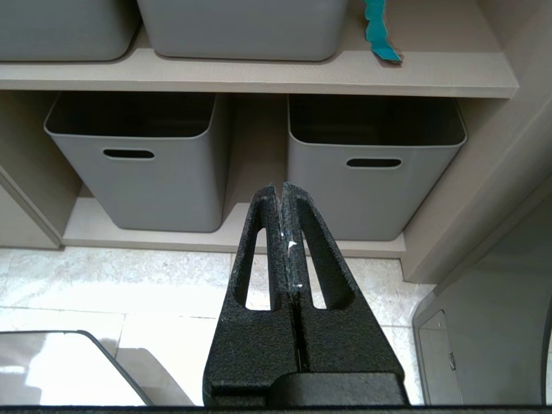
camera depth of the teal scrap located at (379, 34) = 48.6 cm
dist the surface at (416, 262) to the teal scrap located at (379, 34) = 44.8 cm
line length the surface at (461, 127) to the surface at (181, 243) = 56.3 cm
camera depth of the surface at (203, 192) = 65.9 cm
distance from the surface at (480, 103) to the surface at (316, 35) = 26.4 cm
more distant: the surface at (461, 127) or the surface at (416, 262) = the surface at (416, 262)
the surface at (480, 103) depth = 53.3 cm
